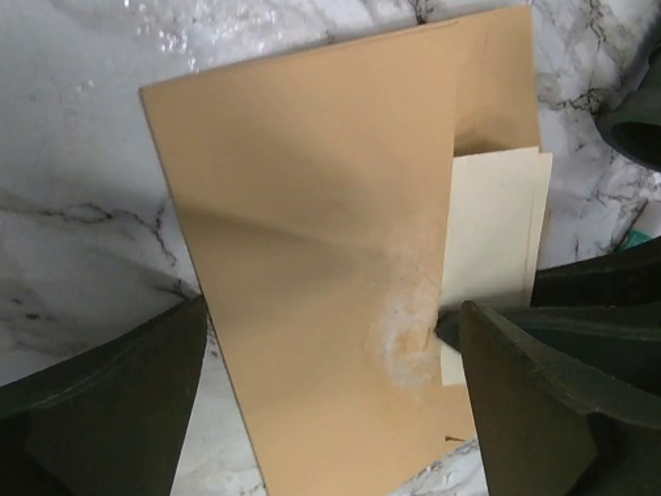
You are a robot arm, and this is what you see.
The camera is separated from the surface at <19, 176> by 4.5 in.
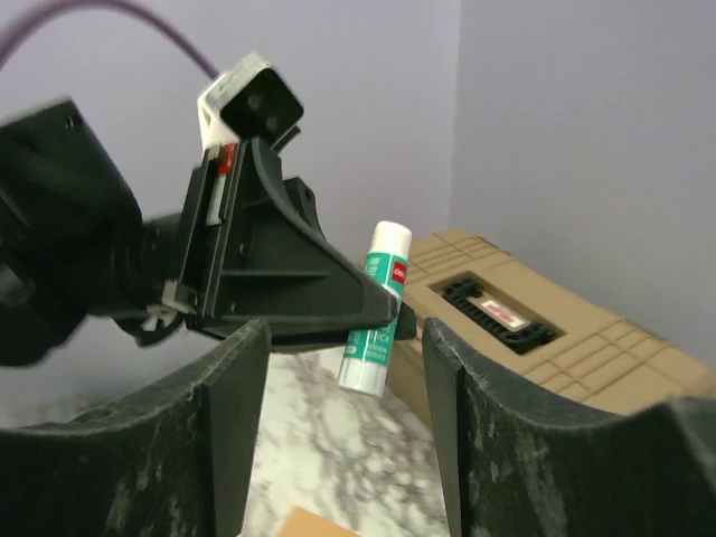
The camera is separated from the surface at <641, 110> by 21.3 in.
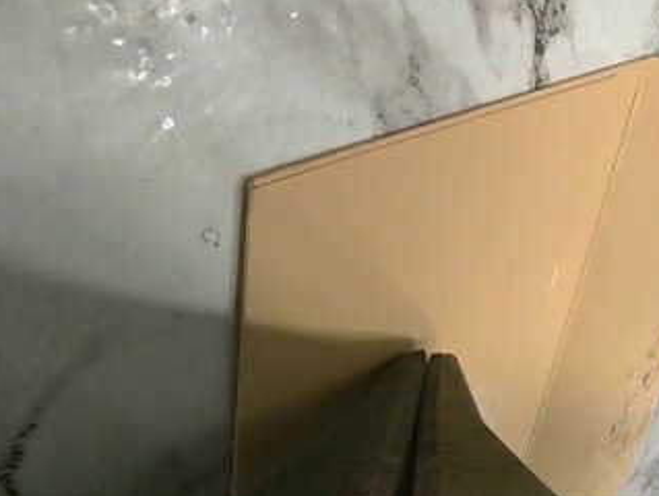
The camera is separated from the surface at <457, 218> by 5.4 in.
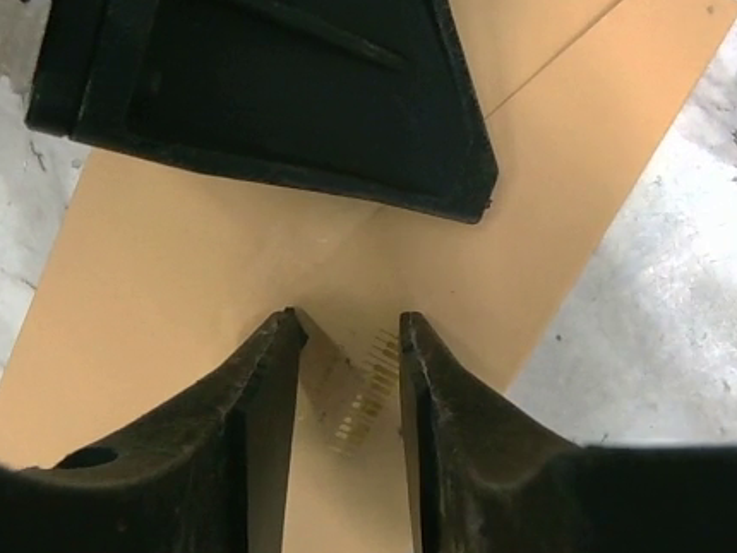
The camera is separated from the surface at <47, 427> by 6.9 in.
